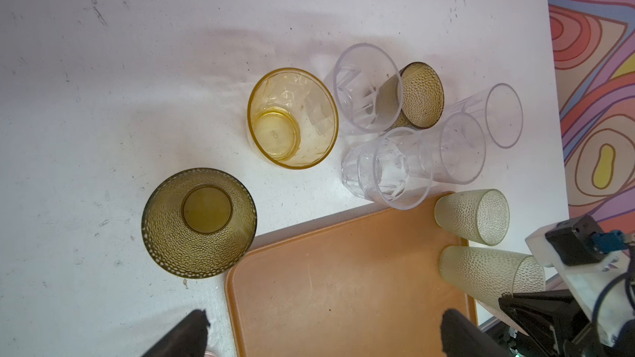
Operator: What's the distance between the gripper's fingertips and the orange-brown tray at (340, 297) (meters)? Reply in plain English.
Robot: Distance is 0.257m.
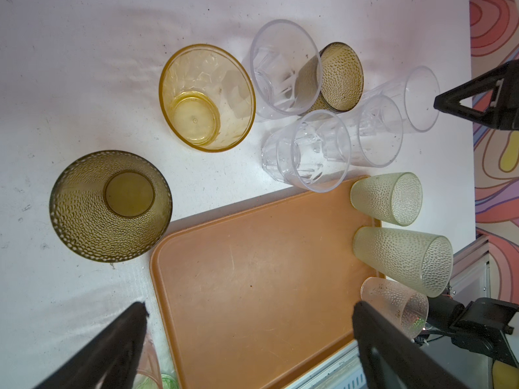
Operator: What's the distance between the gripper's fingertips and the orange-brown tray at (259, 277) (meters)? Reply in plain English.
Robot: Distance is 0.232m.
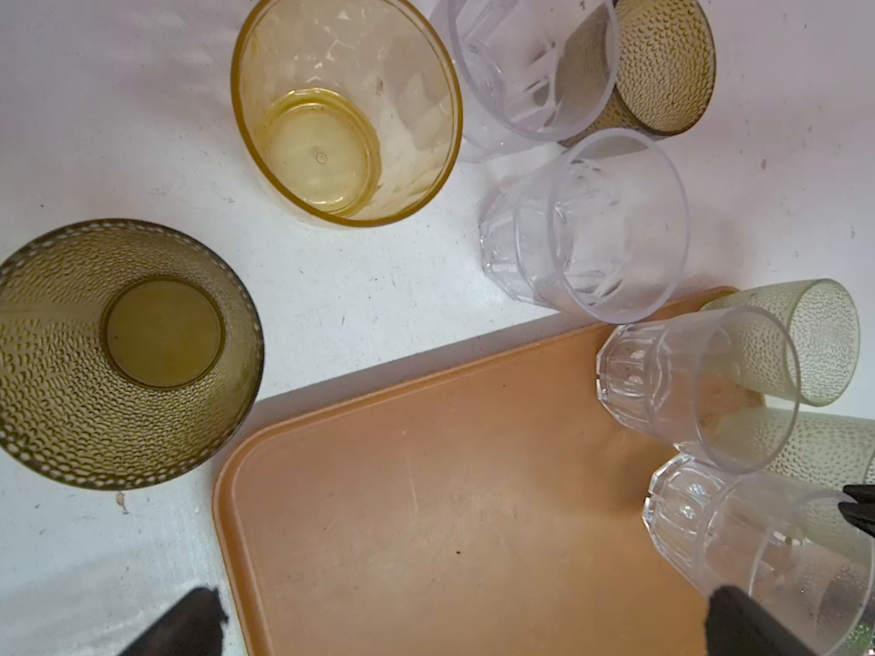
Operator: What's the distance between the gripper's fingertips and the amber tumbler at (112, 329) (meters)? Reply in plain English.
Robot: Distance is 0.214m.
